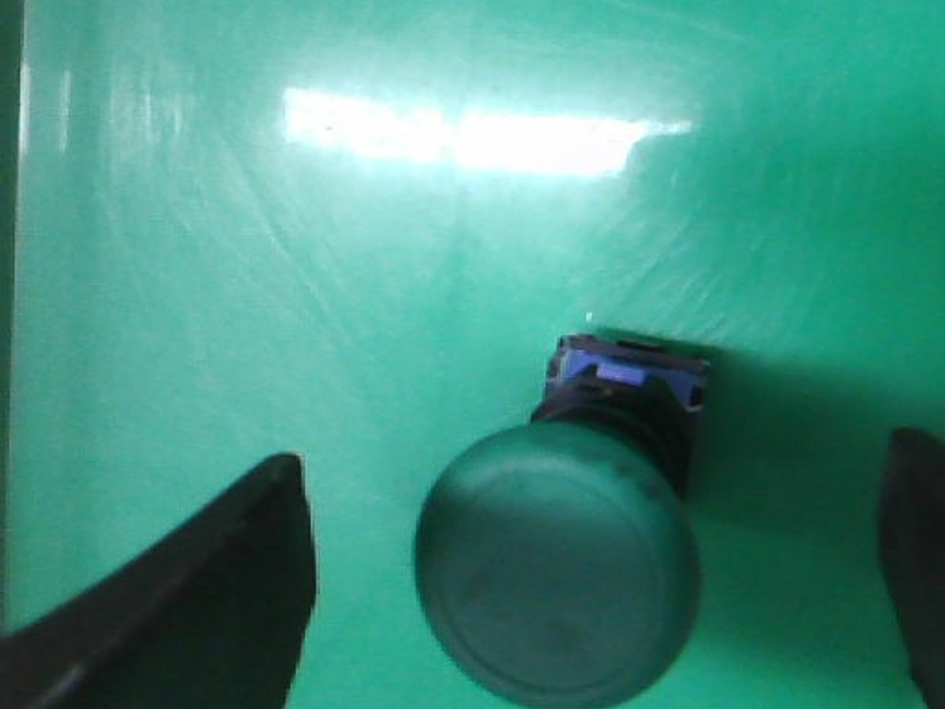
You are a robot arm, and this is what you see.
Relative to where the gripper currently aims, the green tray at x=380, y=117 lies 49 millimeters to the left and 30 millimeters up.
